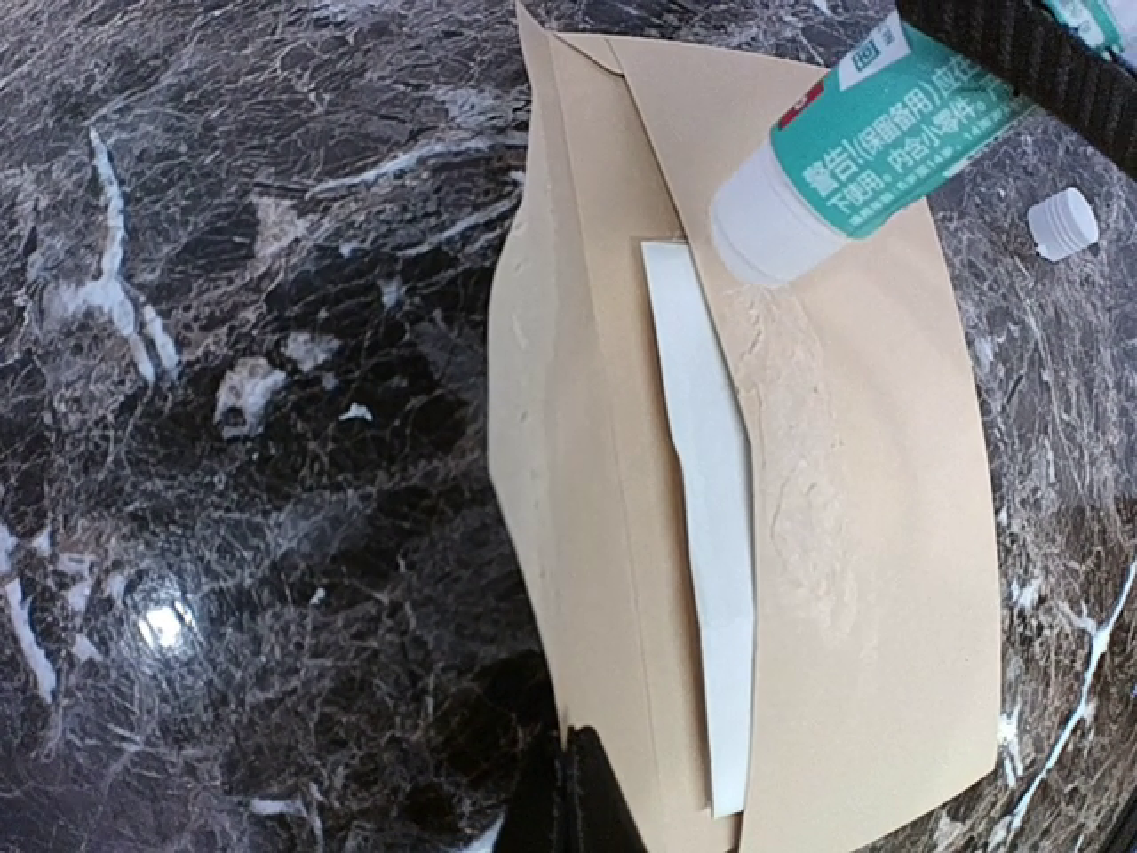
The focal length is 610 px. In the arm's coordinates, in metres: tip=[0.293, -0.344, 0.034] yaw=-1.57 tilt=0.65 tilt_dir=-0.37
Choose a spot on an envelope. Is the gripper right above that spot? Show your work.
Envelope: pixel (853, 534)
Where the gripper would land: (540, 721)
Error right in the image ~ 0.075 m
Error up in the image ~ 0.035 m
Image right, in the arm's axes = (cos(yaw), sin(yaw)) = (cos(-1.57), sin(-1.57)) = (0.001, -1.000)
Image up, in the arm's axes = (-sin(yaw), cos(yaw)) = (1.000, 0.001)
Move = error right * image right + error up * image up = 0.075 * (0.001, -1.000) + 0.035 * (1.000, 0.001) = (0.035, -0.075) m
Target = tip + move = (0.293, -0.344) + (0.035, -0.075) = (0.328, -0.419) m
Distance to move = sqrt(0.035**2 + (-0.075)**2) = 0.083 m
Lined up (within 0.02 m)? 0.083 >= 0.02, so no
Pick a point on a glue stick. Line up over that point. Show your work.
Glue stick: pixel (871, 151)
Where the gripper would land: (540, 721)
Error right in the image ~ 0.030 m
Error up in the image ~ 0.085 m
Image right, in the arm's axes = (cos(yaw), sin(yaw)) = (cos(-1.57), sin(-1.57)) = (0.001, -1.000)
Image up, in the arm's axes = (-sin(yaw), cos(yaw)) = (1.000, 0.001)
Move = error right * image right + error up * image up = 0.030 * (0.001, -1.000) + 0.085 * (1.000, 0.001) = (0.085, -0.030) m
Target = tip + move = (0.293, -0.344) + (0.085, -0.030) = (0.378, -0.374) m
Distance to move = sqrt(0.085**2 + (-0.030)**2) = 0.090 m
Lined up before moving (within 0.02 m)? 0.090 >= 0.02, so no
